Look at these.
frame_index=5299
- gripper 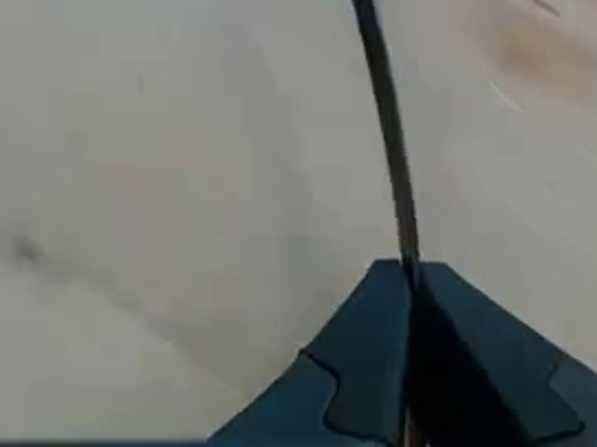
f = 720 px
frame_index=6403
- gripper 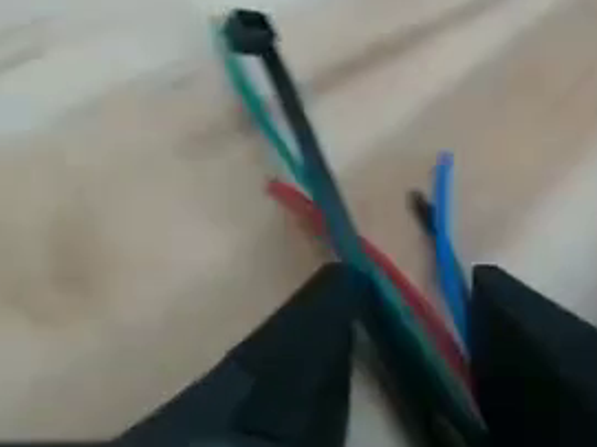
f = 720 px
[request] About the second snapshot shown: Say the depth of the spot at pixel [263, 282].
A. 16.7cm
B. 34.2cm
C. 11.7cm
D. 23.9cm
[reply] C.
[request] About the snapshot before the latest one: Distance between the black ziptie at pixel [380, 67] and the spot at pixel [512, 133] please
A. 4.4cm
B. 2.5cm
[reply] B.
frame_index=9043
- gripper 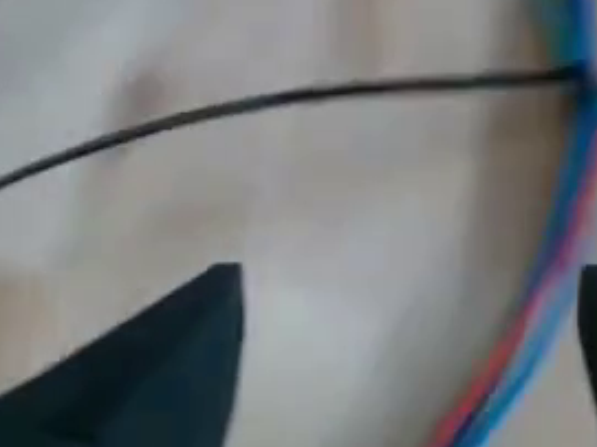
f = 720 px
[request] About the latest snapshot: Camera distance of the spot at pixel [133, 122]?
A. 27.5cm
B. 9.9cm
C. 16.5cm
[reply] C.
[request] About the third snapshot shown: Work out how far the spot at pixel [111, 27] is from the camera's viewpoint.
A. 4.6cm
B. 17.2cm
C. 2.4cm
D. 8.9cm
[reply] B.
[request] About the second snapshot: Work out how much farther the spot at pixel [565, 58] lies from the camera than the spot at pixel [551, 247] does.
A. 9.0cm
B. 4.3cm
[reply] B.
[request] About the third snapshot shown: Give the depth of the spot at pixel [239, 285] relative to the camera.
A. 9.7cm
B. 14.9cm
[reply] A.
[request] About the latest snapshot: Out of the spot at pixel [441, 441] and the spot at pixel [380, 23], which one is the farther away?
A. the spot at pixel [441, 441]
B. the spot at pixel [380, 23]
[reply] B.
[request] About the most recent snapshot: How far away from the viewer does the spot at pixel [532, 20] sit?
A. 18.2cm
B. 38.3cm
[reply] A.
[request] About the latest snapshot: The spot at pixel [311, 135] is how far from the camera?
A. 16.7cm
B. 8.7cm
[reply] A.
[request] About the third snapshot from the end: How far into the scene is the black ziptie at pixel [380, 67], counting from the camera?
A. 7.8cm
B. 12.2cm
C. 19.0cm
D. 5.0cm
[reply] B.
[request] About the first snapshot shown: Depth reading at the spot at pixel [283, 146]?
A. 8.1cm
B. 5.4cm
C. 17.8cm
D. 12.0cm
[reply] D.
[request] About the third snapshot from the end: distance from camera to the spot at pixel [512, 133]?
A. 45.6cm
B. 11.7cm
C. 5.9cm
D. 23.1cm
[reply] B.
